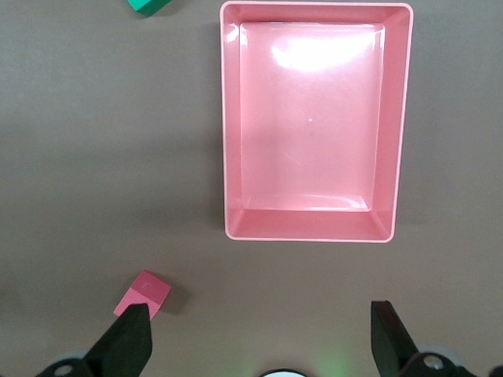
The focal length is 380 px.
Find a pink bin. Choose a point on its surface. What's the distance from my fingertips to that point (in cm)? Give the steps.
Where the fingertips would meet: pixel (260, 306), depth ≈ 16.4 cm
Pink bin: pixel (230, 121), depth ≈ 53.0 cm
Ahead = object depth − fingertip depth = 53.0 − 16.4 = 36.6 cm
Right of the fingertips ≈ -6.7 cm
Down from the fingertips ≈ -13.0 cm
Distance = √(ahead² + right² + down²) = √(36.6² + (-6.7)² + (-13.0)²) = 39.4 cm
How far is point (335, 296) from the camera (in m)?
0.670
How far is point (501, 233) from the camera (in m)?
0.632
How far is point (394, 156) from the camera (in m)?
0.518
